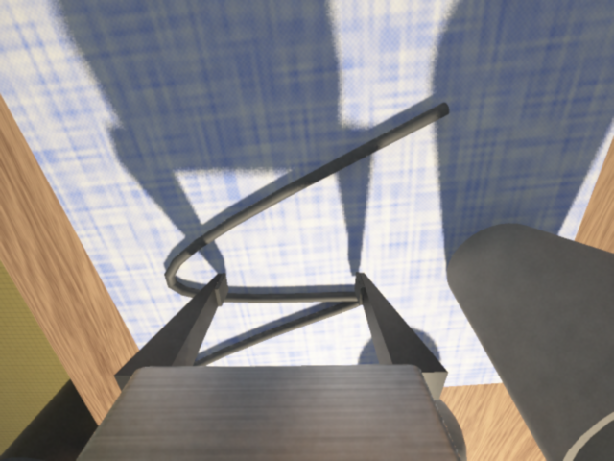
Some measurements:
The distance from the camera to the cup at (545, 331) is 0.094 metres.
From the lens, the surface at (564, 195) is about 0.148 metres away.
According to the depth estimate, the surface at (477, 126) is 0.132 metres from the camera.
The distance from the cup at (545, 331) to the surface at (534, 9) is 0.138 metres.
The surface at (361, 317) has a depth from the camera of 0.187 metres.
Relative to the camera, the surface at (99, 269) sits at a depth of 0.170 metres.
